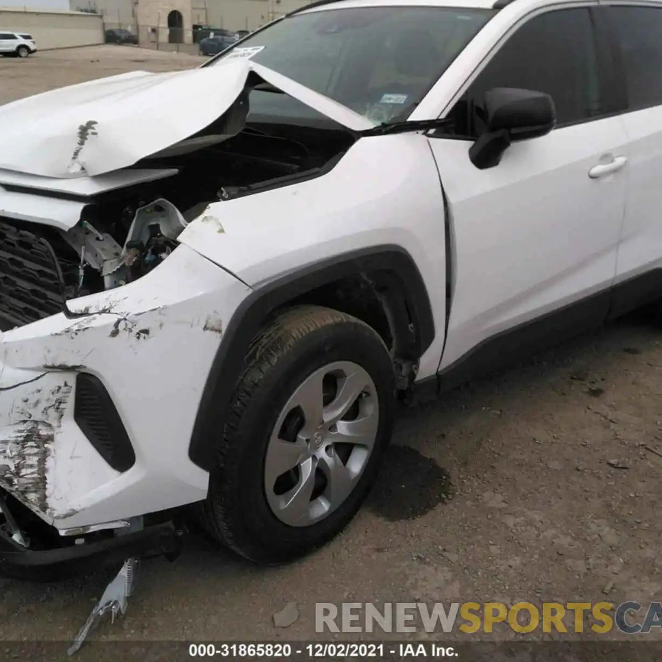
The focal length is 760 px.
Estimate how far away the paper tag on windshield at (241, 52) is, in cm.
357.4
